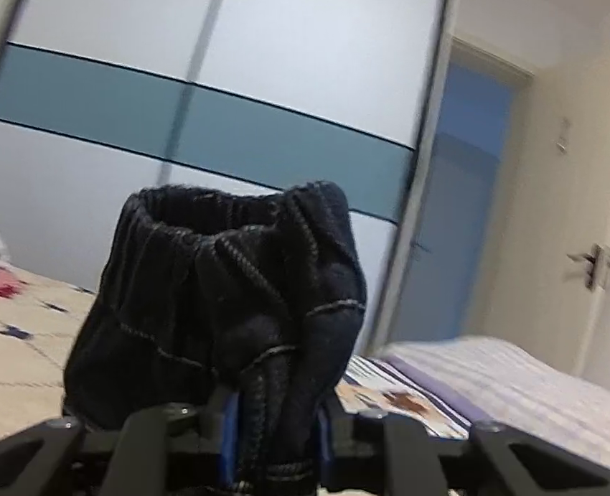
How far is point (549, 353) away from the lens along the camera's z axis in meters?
2.113

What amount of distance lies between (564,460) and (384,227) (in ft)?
6.240

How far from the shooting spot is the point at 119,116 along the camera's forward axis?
177.0cm

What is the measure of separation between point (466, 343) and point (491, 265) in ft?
4.108

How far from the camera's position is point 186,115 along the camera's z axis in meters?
1.810

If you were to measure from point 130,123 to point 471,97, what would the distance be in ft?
7.794

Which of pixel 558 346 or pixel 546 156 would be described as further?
pixel 546 156

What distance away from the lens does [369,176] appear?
6.366 ft

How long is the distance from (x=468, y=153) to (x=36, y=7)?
113.50 inches

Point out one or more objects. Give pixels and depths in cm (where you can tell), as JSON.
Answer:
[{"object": "wardrobe", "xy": [222, 77], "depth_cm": 183.0}, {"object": "dark denim garment", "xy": [222, 299]}]

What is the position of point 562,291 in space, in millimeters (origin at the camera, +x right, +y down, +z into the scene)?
(1118, 183, 2131)

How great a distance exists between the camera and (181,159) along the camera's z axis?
5.941 ft

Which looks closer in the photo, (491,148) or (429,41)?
(429,41)

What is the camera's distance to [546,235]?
7.653 ft

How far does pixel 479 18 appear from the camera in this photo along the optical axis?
2.514 m

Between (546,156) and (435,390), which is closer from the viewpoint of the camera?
(435,390)

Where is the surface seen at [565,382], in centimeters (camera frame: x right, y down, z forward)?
(64.9, 32.6, 118.9)

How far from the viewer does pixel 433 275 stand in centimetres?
377.3
